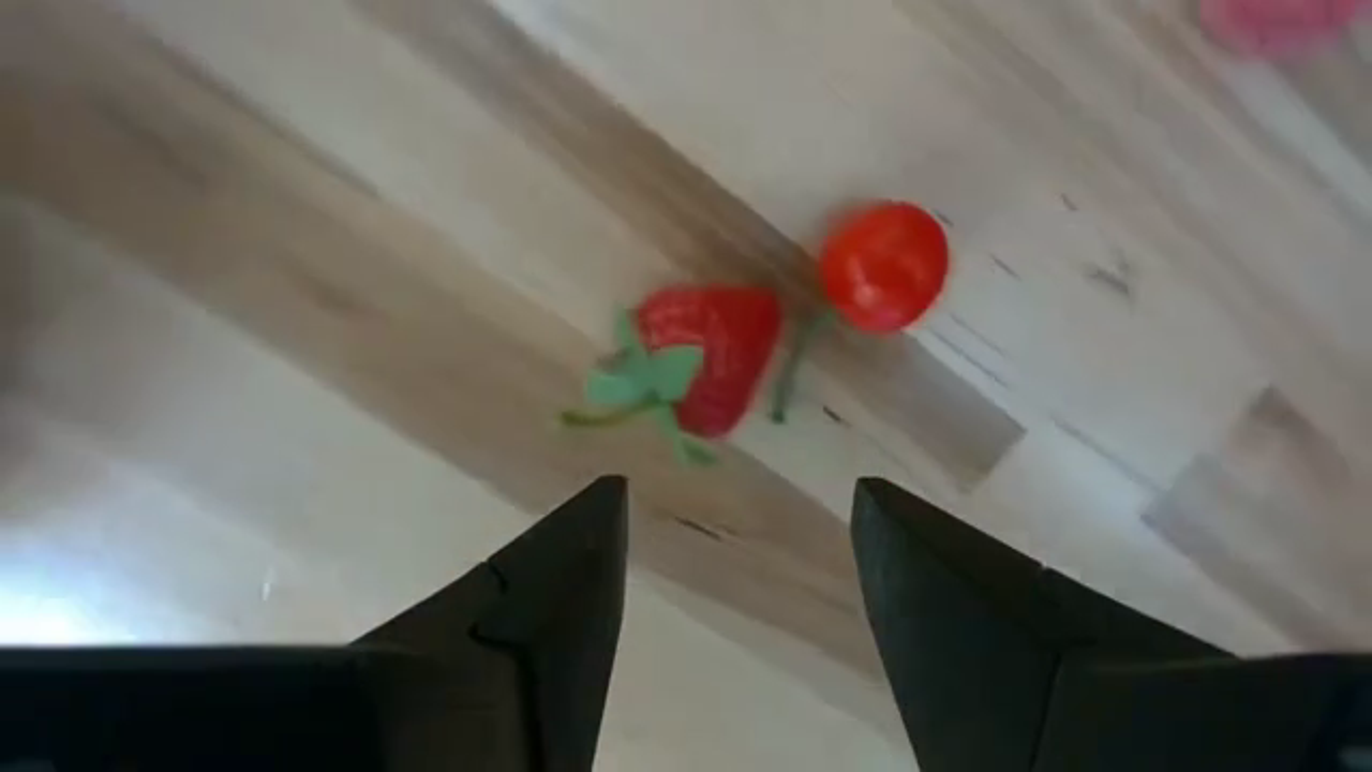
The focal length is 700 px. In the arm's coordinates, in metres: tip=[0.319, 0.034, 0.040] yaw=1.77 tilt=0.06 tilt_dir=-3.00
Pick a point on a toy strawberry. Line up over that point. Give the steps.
Toy strawberry: at (708, 367)
Going straight down, the gripper lands at: (736, 414)
Gap right in the image ≈ -0.007 m
Gap up in the image ≈ 0.013 m
Image right, in the arm's axes = (cos(yaw), sin(yaw)) = (cos(1.77), sin(1.77)) = (-0.198, 0.980)
Image up, in the arm's axes = (-sin(yaw), cos(yaw)) = (-0.980, -0.198)
Move = gap right × image right + gap up × image up = -0.007 × (-0.198, 0.980) + 0.013 × (-0.980, -0.198) = (-0.011, -0.009) m
Goal = tip + move = (0.319, 0.034) + (-0.011, -0.009) = (0.308, 0.025) m
Distance to move = √((-0.011)² + (-0.009)²) = 0.014 m
Lined up already (within 0.02 m)? 0.014 < 0.02, so yes
